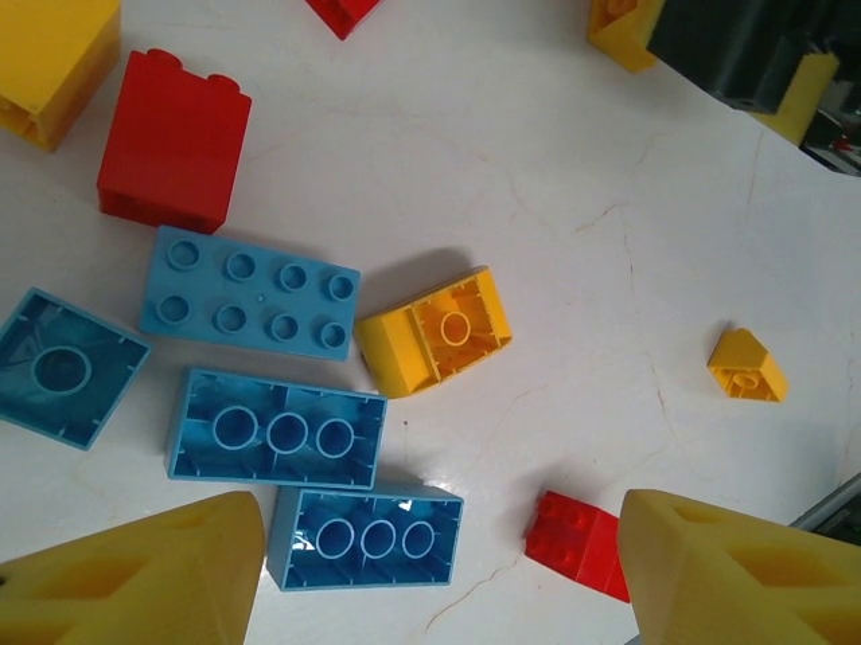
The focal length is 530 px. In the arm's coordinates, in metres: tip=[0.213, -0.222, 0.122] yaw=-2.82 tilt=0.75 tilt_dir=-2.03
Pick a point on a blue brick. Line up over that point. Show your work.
Blue brick: pixel (366, 539)
Where the gripper would land: (292, 449)
Gap right in the picture ~ 0.028 m
Gap up in the picture ~ -0.034 m
Picture right, in the arm's axes = (cos(yaw), sin(yaw)) = (cos(-2.82), sin(-2.82)) = (-0.949, -0.316)
Picture up, in the arm's axes = (-sin(yaw), cos(yaw)) = (0.316, -0.949)
Move = gap right * picture right + gap up * picture up = 0.028 * (-0.949, -0.316) + (-0.034) * (0.316, -0.949) = (-0.037, 0.023) m
New position = tip + move = (0.213, -0.222) + (-0.037, 0.023) = (0.176, -0.199) m
Length of the move = sqrt((-0.037)**2 + 0.023**2) = 0.044 m
Lined up to begin with (within 0.02 m)? 0.044 >= 0.02, so no
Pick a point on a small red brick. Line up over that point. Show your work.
Small red brick: pixel (577, 539)
Where the gripper would land: (292, 449)
Gap right in the picture ~ 0.120 m
Gap up in the picture ~ -0.051 m
Picture right, in the arm's axes = (cos(yaw), sin(yaw)) = (cos(-2.82), sin(-2.82)) = (-0.949, -0.316)
Picture up, in the arm's axes = (-sin(yaw), cos(yaw)) = (0.316, -0.949)
Move = gap right * picture right + gap up * picture up = 0.120 * (-0.949, -0.316) + (-0.051) * (0.316, -0.949) = (-0.130, 0.010) m
New position = tip + move = (0.213, -0.222) + (-0.130, 0.010) = (0.083, -0.212) m
Length of the move = sqrt((-0.130)**2 + 0.010**2) = 0.130 m
Lined up to begin with (within 0.02 m)? 0.130 >= 0.02, so no
